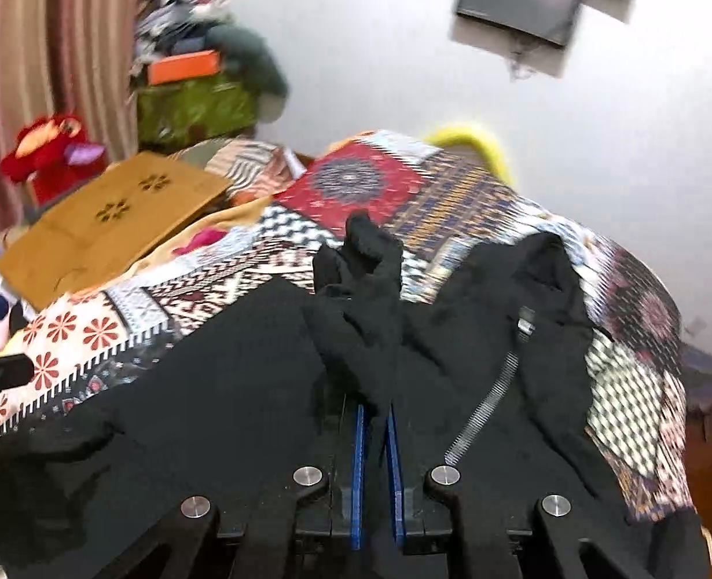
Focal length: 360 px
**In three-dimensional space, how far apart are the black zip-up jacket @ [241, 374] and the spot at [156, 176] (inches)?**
26.0

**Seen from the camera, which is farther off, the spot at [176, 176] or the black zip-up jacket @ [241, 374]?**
spot at [176, 176]

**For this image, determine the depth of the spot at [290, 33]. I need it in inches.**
49.1

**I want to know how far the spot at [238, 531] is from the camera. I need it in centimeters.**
5.7

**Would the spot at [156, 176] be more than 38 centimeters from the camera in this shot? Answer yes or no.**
yes

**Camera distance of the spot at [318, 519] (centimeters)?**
6.2

